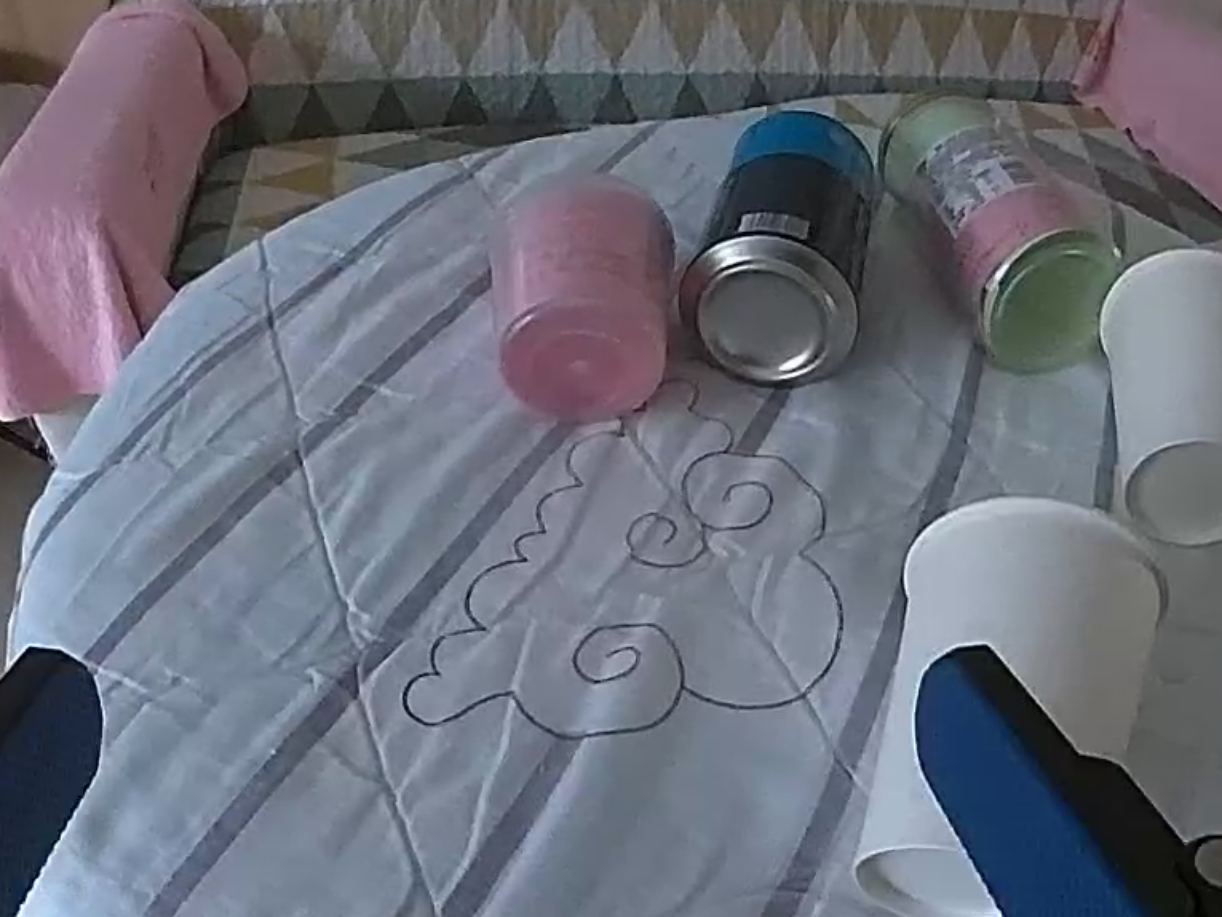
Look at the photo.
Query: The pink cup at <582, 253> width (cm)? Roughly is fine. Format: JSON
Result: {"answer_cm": 6}
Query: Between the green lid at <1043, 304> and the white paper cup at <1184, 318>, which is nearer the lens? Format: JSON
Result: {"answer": "white paper cup"}
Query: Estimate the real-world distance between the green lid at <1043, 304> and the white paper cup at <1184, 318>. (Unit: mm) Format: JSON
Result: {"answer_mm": 60}
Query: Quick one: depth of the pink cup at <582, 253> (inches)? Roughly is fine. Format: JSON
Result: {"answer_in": 12}
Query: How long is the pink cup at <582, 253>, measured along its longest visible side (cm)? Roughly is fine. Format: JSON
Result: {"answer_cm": 8}
